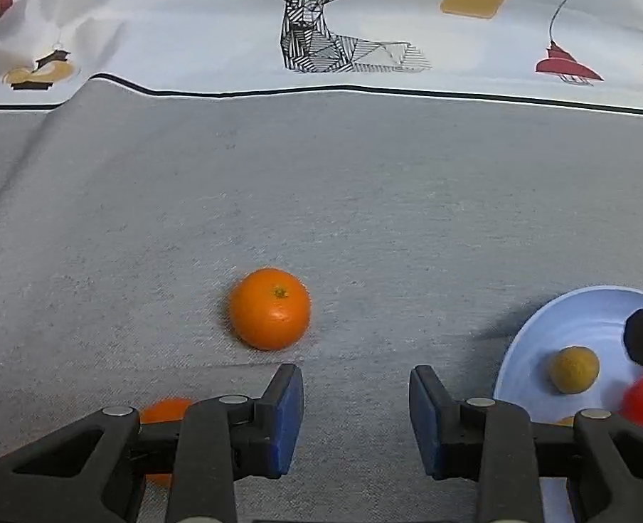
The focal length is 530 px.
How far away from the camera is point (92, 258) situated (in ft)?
0.900

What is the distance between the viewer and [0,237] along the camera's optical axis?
266 millimetres

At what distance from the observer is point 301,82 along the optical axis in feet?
1.274

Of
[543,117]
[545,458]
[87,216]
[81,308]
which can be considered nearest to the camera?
[545,458]

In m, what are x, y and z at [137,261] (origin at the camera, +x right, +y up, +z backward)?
(-0.101, 0.000, -0.279)

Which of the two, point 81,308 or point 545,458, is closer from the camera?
point 545,458

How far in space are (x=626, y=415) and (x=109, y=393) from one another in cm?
27.0

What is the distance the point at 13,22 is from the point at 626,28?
23.97 inches

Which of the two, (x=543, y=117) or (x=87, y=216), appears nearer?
(x=87, y=216)

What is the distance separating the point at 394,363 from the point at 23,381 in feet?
0.623

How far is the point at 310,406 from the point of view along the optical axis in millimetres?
247

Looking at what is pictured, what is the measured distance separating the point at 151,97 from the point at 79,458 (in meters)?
0.316

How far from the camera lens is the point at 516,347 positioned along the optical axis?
25.0cm

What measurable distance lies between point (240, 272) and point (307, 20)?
0.875ft

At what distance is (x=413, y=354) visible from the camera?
271mm

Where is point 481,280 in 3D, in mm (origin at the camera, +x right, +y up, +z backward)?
(95, -11, -305)

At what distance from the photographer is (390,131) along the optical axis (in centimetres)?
36.8

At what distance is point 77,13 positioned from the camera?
409mm

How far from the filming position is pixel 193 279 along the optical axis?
278mm

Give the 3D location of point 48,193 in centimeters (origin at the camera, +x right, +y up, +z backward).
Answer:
(-16.5, 4.0, -28.8)

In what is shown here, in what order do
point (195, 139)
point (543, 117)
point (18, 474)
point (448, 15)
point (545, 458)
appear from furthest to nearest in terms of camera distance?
point (448, 15) > point (543, 117) > point (195, 139) > point (545, 458) > point (18, 474)

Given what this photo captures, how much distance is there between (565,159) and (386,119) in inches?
5.76

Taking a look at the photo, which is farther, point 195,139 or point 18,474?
point 195,139
